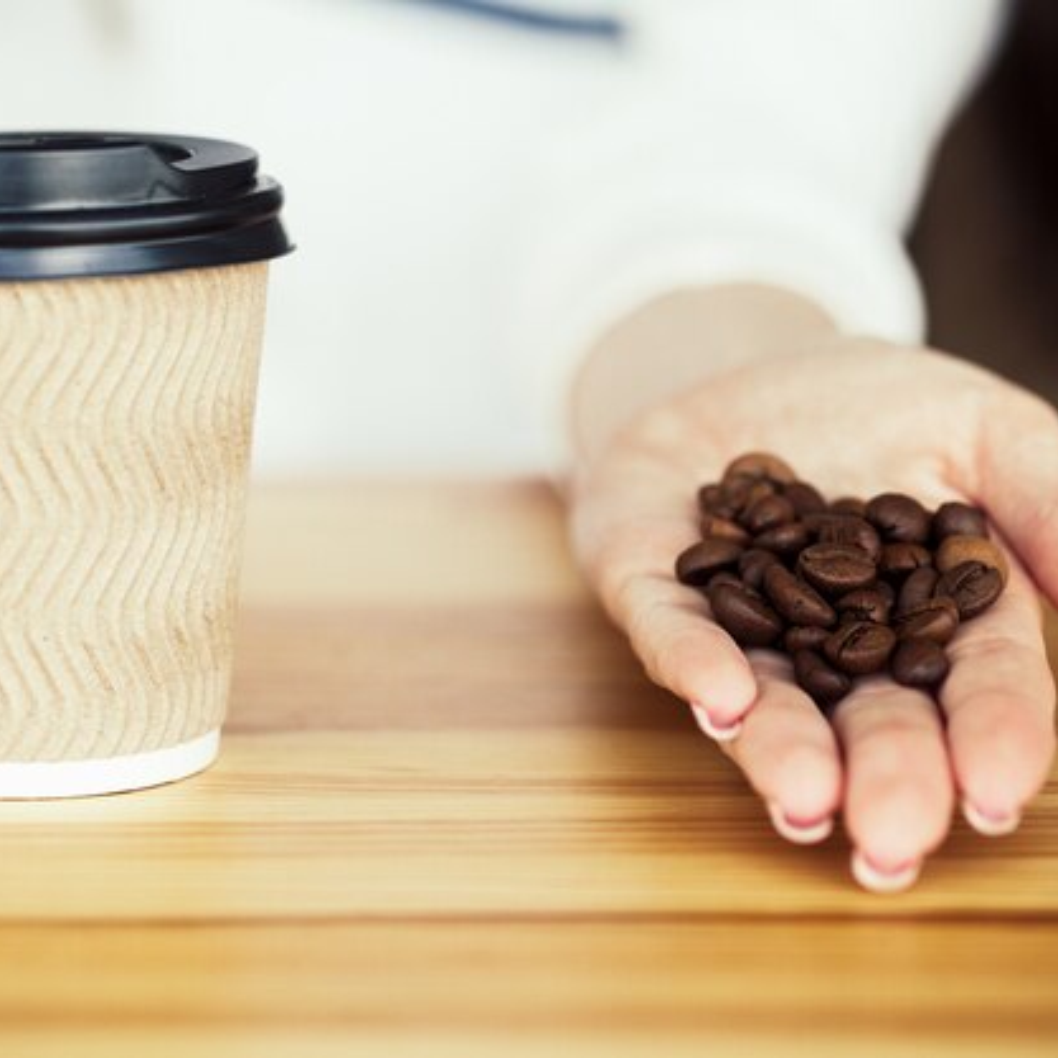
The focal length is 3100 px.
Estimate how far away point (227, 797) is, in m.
0.548
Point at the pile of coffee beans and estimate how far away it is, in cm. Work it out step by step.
Location: (838, 577)
Opposite edges: (691, 546), (990, 605)
Size in the image = sqrt((990 - 691)^2 + (605 - 546)^2) = 305 px
Physical size ≈ 5.5 cm
Depth = focal length * physical size / size in the image = 3100 * 5.5 / 305 = 55.9 cm
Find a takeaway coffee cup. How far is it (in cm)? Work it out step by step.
Location: (21, 447)
Opposite edges: (11, 138), (31, 792)
Size in the image = sqrt((31 - 11)^2 + (792 - 138)^2) = 654 px
Physical size ≈ 11.2 cm
Depth = focal length * physical size / size in the image = 3100 * 11.2 / 654 = 53.1 cm
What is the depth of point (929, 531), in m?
0.585
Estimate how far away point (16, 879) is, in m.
0.512
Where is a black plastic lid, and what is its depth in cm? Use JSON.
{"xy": [16, 209], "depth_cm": 50.7}
